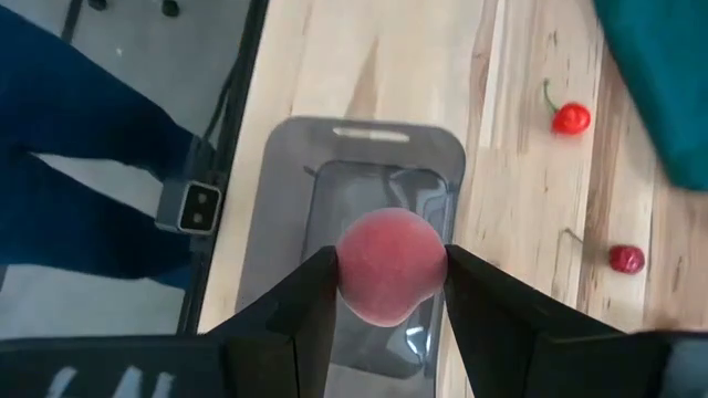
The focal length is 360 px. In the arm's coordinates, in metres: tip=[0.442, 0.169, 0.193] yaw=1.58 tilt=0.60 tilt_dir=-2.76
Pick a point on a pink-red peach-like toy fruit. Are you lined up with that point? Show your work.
Pink-red peach-like toy fruit: pixel (391, 264)
Spot straight below the gripper: (395, 260)
Offset right in the picture ≈ 0.000 m
Offset up in the picture ≈ -0.001 m
Picture right, in the arm's axes = (cos(yaw), sin(yaw)) = (cos(1.58), sin(1.58)) = (-0.009, 1.000)
Picture up, in the arm's axes = (-sin(yaw), cos(yaw)) = (-1.000, -0.009)
Move = offset right × picture right + offset up × picture up = 0.000 × (-0.009, 1.000) + (-0.001) × (-1.000, -0.009) = (0.001, 0.000) m
Target = tip + move = (0.442, 0.169) + (0.001, 0.000) = (0.443, 0.169) m
Length of the move = √(0.001² + 0.000²) = 0.001 m
Lined up (within 0.02 m)? 0.001 < 0.02, so yes
